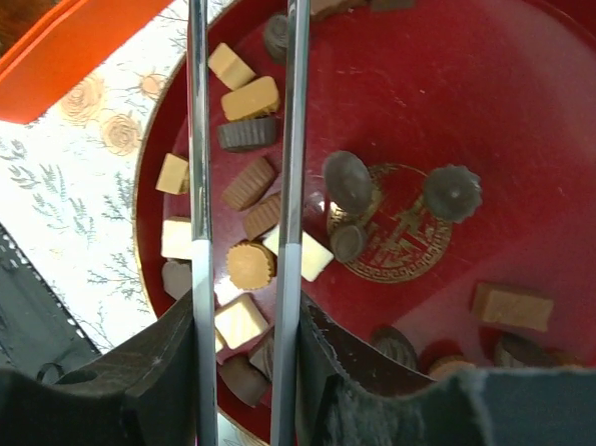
does the tool need to go right to center on the orange tray at 63,37
Answer yes or no.
=> No.
Does the red plate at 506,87 lie left or right of the jaws? Answer in a sentence.
=> The answer is right.
what is distance of the orange tray at 63,37 to the camera
I need it in mm. Tell me briefly.
=> Roughly 241 mm.
How far ahead of the fingertips, along the approach axis, is the red plate (mm)? Tell me briefly.
=> Roughly 135 mm.
